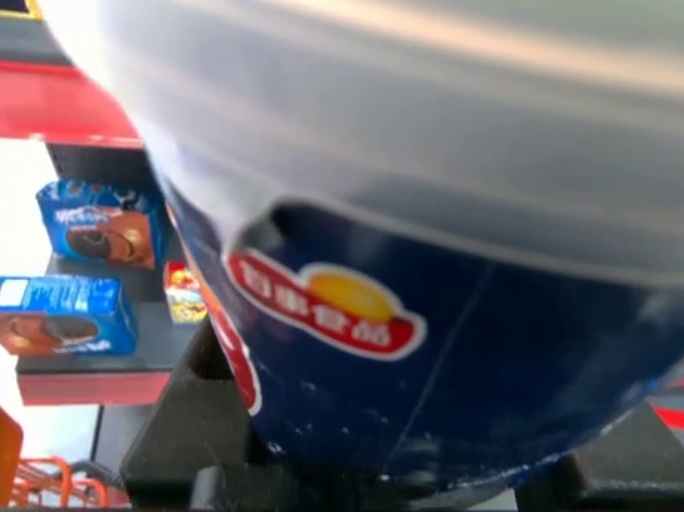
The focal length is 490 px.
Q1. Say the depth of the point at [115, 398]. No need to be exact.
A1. 57 cm

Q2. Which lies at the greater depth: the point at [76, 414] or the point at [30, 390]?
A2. the point at [76, 414]

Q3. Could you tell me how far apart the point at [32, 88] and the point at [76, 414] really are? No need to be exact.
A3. 78 cm

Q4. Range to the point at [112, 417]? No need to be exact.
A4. 87 cm

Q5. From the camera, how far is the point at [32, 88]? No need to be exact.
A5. 25 cm

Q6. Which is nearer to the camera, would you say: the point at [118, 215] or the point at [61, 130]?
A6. the point at [61, 130]

